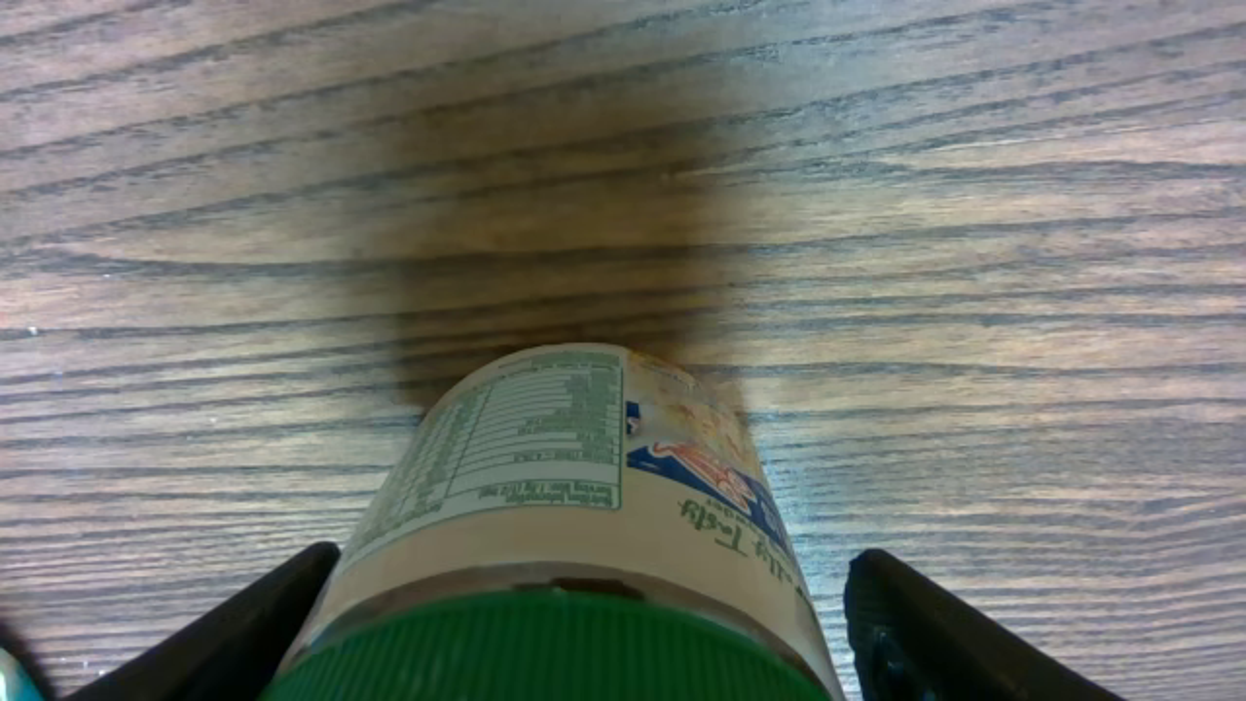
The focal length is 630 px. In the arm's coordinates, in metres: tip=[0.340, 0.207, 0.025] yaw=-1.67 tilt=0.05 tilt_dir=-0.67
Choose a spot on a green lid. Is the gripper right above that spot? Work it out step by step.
Green lid: at (513, 645)
Going straight down, the gripper lands at: (613, 468)
Error right in the image ≈ -0.009 m
Error up in the image ≈ 0.023 m (as if seen from straight overhead; perspective puts the point's pixel below the landing spot)
Image right, in the arm's axes = (cos(yaw), sin(yaw)) = (cos(-1.67), sin(-1.67)) = (-0.099, -0.995)
Image up, in the arm's axes = (-sin(yaw), cos(yaw)) = (0.995, -0.099)
Move = error right × image right + error up × image up = -0.009 × (-0.099, -0.995) + 0.023 × (0.995, -0.099) = (0.024, 0.007) m
Target = tip + move = (0.340, 0.207) + (0.024, 0.007) = (0.364, 0.214) m
Distance to move = √(0.024² + 0.007²) = 0.025 m
Lined up (within 0.02 m)? 0.025 ≥ 0.02, so no
